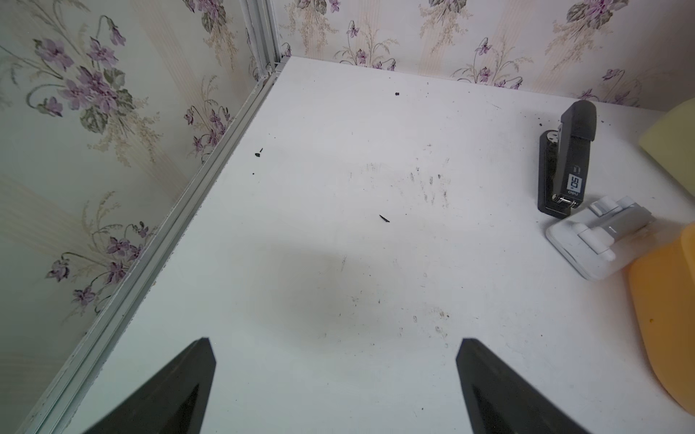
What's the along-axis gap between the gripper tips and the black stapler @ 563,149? 9.6 in
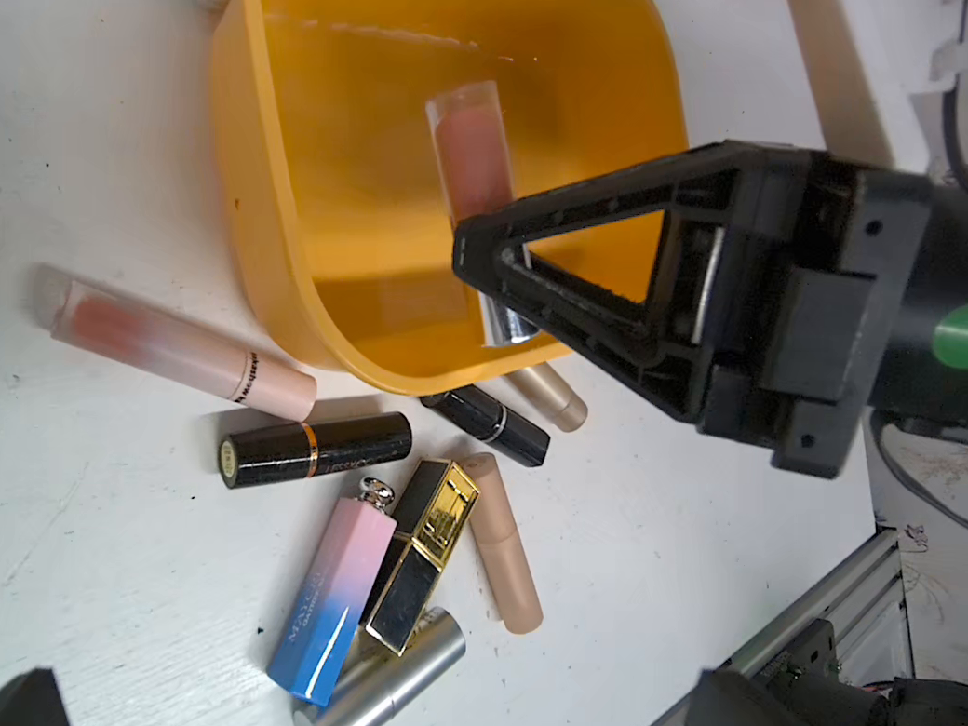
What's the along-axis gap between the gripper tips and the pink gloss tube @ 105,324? 4.7 in
